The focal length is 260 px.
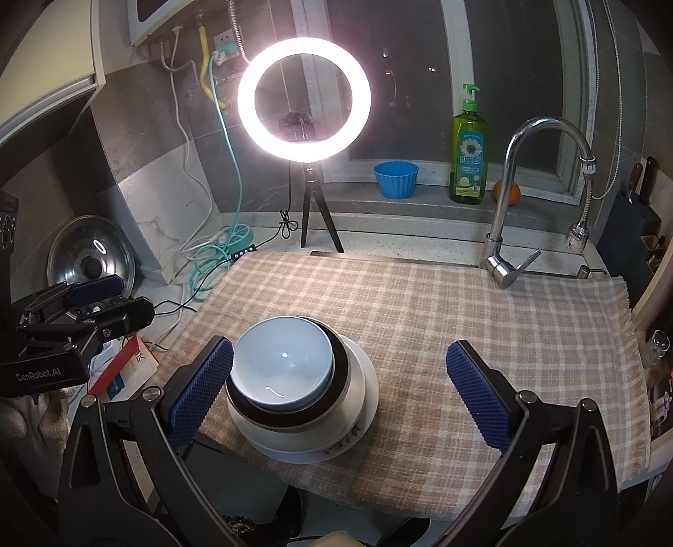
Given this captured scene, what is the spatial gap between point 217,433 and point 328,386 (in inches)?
8.76

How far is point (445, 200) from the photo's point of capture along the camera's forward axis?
58.5 cm

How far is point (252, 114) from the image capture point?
435mm

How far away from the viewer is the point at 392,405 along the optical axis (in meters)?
0.304

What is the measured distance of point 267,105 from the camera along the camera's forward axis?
0.469 m

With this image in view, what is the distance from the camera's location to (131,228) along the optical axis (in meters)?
0.538

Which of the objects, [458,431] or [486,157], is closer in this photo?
[458,431]

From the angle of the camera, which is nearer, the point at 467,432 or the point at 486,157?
the point at 467,432

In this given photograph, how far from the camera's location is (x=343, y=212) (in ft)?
2.187

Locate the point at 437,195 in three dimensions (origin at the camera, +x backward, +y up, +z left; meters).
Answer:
(-0.606, 0.177, -0.251)

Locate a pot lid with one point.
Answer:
[90, 253]

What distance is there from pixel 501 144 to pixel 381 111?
13.14 inches

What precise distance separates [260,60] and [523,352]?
67.4 cm

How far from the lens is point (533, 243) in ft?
1.701

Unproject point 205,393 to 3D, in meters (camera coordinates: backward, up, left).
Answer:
(-0.082, -0.049, 0.051)

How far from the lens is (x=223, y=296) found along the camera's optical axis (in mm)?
514

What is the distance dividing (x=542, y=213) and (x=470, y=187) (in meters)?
0.218

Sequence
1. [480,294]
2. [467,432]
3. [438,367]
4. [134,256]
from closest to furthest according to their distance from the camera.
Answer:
[467,432], [438,367], [480,294], [134,256]
